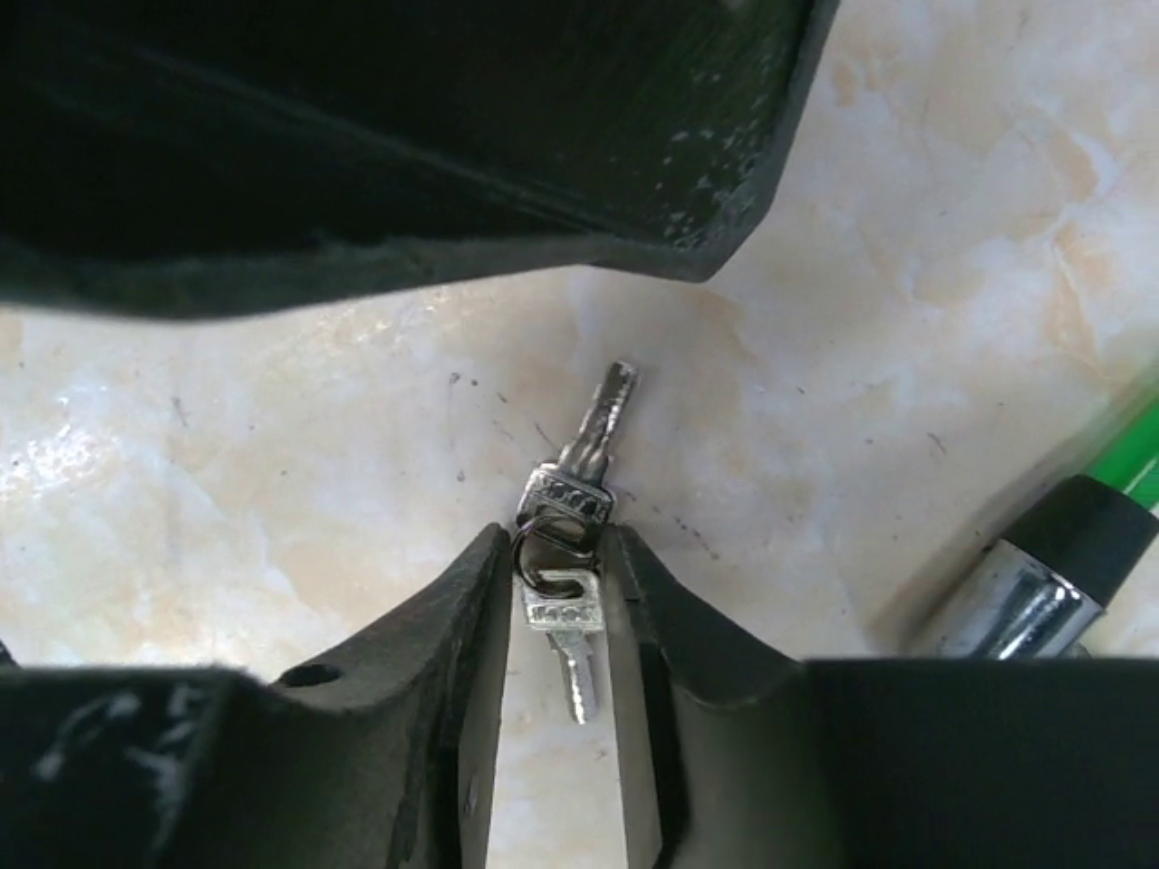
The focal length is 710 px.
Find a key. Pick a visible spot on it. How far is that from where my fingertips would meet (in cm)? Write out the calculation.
Where the fingertips would meet: at (561, 536), depth ≈ 14.9 cm
Key: at (565, 487), depth ≈ 14.7 cm
Forward = object depth − fingertip depth = 14.7 − 14.9 = -0.2 cm
Right of the fingertips ≈ 0.1 cm
Down from the fingertips ≈ -1.0 cm
Distance = √(forward² + right² + down²) = √((-0.2)² + 0.1² + (-1.0)²) = 1.0 cm
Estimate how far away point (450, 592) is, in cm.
10.3
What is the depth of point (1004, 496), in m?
0.15
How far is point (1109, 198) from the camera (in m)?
0.13
